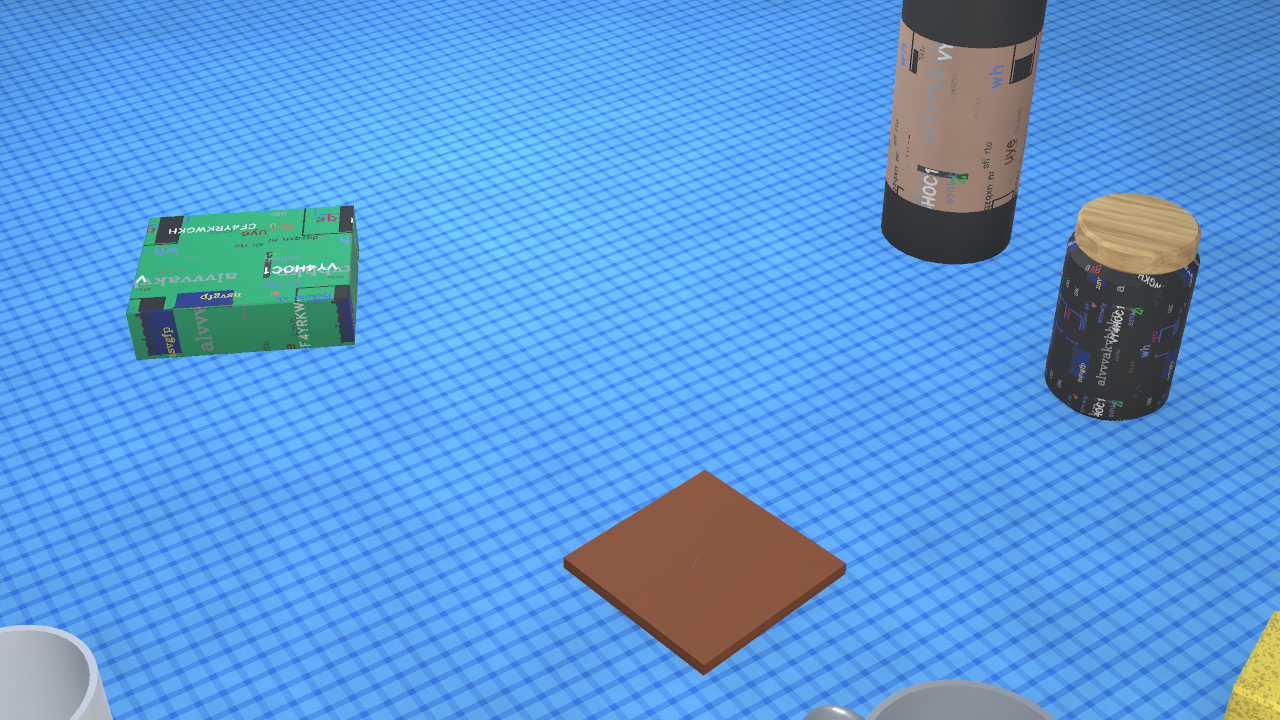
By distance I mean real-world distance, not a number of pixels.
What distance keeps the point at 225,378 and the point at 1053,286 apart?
0.526 meters

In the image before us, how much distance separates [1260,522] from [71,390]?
26.78 inches

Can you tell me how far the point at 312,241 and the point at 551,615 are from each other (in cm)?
34.2

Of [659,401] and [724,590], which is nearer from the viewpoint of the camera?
[724,590]

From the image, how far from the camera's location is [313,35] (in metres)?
1.360

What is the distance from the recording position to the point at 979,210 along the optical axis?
3.422 feet

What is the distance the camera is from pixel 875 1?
55.60 inches

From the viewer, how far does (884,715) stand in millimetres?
607

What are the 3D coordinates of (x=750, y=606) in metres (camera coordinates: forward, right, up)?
(0.799, 0.055, -0.122)

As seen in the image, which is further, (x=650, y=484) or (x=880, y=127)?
(x=880, y=127)

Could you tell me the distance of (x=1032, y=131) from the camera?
3.989 ft

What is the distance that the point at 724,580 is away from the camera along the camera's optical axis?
32.03 inches

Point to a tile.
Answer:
(704, 570)

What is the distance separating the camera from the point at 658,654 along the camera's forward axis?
0.783 m

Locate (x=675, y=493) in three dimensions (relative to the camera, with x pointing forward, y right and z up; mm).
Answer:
(868, 19, -72)

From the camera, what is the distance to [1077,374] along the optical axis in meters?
0.916

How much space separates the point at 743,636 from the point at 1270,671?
9.44 inches

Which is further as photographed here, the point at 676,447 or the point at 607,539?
the point at 676,447

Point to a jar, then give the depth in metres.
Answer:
(1122,306), 0.878 metres
